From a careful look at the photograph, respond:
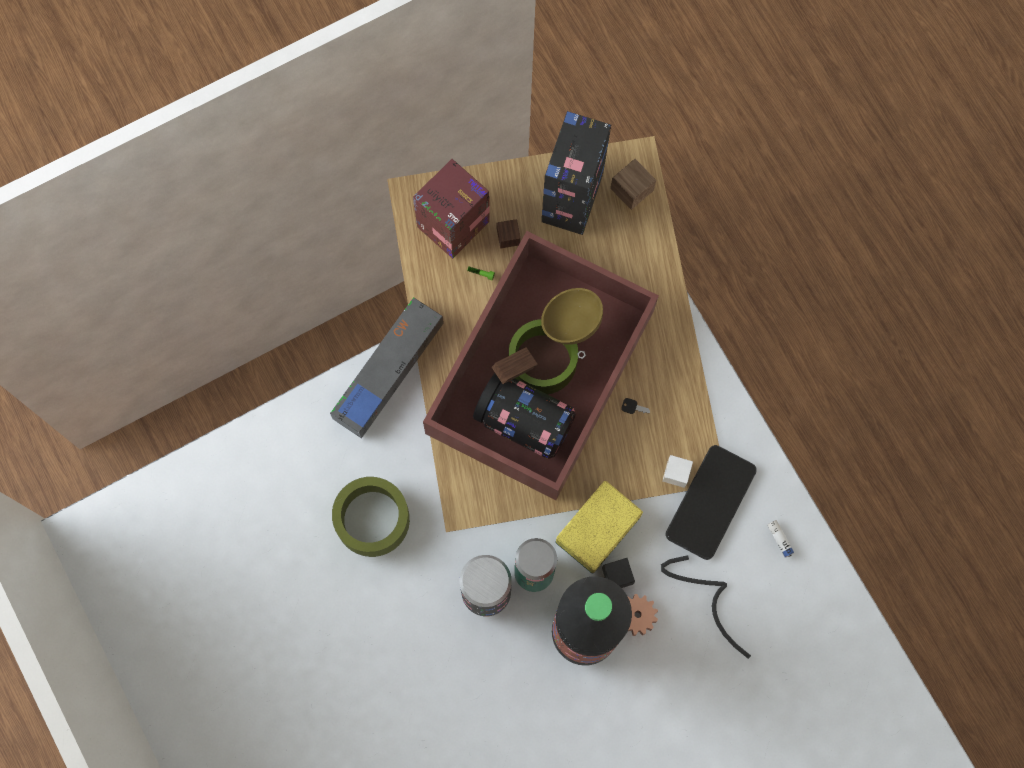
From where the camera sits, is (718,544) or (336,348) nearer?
(718,544)

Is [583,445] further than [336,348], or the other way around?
[336,348]

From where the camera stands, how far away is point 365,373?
217.9 centimetres

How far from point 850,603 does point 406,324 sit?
27.71 inches

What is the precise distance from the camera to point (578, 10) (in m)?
3.253

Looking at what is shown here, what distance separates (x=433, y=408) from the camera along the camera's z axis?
213.0cm

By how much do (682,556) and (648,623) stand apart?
0.105 meters

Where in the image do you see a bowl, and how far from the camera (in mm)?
(572, 316), 2182 mm

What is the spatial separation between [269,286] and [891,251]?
3.983 feet

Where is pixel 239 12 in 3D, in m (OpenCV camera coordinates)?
(-0.548, -0.748, 3.246)

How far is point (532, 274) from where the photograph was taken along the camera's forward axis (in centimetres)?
225.2

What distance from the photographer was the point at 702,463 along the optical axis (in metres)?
2.183

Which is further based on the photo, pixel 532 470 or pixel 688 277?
pixel 688 277

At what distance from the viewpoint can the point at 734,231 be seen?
10.303 feet

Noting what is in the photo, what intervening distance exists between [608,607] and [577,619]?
0.055 metres

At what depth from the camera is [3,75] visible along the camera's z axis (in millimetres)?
3209

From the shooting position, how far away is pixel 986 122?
125.99 inches

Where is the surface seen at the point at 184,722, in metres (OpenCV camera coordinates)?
(-0.427, 0.442, 2.104)
